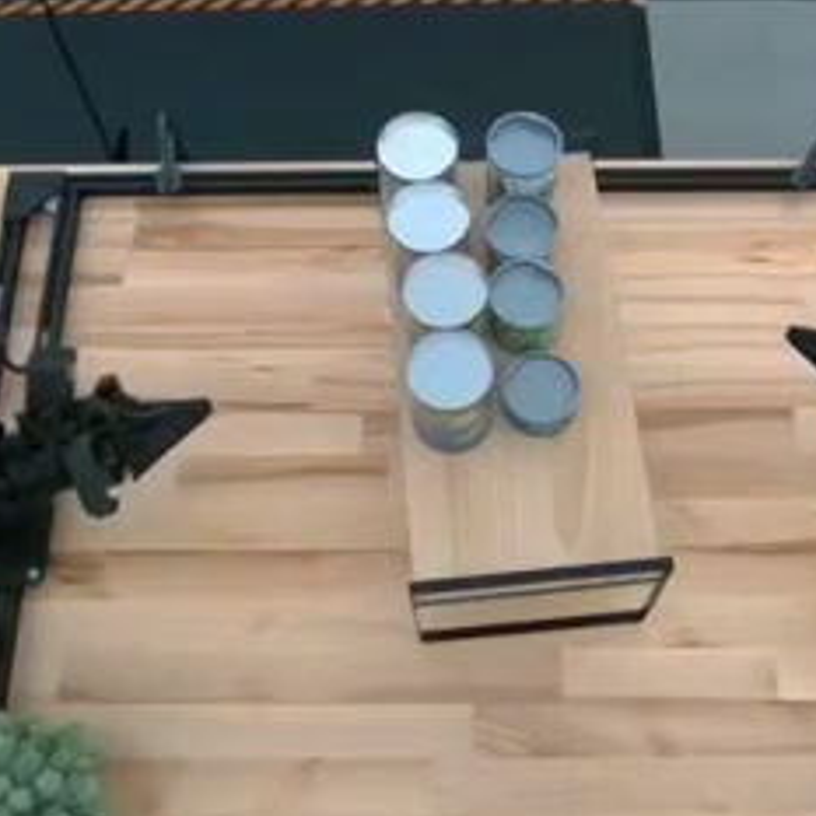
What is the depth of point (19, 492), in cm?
85.0
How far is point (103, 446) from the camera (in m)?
0.843
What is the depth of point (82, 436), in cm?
80.7
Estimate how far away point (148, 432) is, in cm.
87.1
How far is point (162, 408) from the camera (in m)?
0.885
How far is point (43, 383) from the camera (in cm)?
83.4
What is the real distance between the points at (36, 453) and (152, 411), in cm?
9.0
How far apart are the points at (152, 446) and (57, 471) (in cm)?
7.2
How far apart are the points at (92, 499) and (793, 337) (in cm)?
52.6
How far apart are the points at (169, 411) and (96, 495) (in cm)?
10.1
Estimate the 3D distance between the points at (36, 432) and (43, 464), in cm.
2.5
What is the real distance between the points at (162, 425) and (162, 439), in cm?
1.2
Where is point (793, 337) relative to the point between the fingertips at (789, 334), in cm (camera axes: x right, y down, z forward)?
0.1, 0.3, -0.5
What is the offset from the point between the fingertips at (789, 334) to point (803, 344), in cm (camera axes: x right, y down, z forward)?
0.9, 0.8, -0.7
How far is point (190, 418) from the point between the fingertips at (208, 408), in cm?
1.7
